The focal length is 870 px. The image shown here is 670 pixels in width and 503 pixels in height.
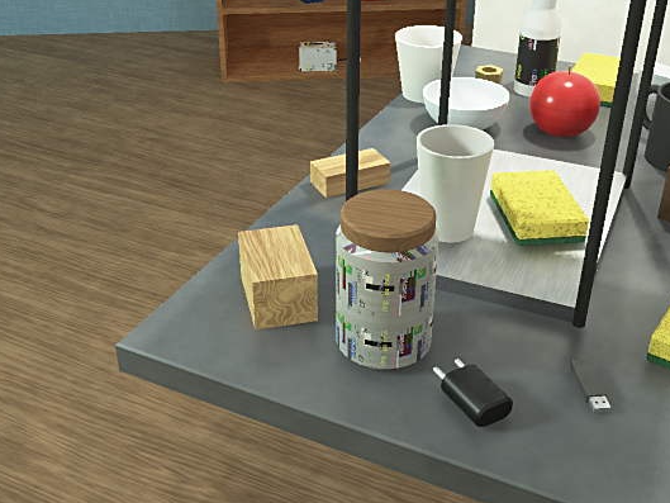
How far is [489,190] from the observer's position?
87.2 cm

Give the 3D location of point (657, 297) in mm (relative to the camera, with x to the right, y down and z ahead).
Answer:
(275, 39, 743)

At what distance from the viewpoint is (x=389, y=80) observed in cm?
279.1

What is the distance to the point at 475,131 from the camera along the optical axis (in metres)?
0.780

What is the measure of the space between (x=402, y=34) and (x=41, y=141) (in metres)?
1.584

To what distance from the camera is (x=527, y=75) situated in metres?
1.102

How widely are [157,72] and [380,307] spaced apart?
93.82 inches

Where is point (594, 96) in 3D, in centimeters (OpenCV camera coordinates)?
(29.0, -17.3, 97.3)

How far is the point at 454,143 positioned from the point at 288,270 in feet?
0.687

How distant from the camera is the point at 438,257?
2.518 ft

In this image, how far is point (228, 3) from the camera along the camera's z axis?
2700 mm

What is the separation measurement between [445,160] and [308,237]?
0.161 meters

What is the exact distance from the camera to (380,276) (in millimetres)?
611

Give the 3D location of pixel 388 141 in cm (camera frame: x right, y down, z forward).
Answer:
(6.1, -12.7, 100.2)

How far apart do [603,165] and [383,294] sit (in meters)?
0.186

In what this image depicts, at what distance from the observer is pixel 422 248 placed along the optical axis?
0.613 meters

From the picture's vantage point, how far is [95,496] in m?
1.346
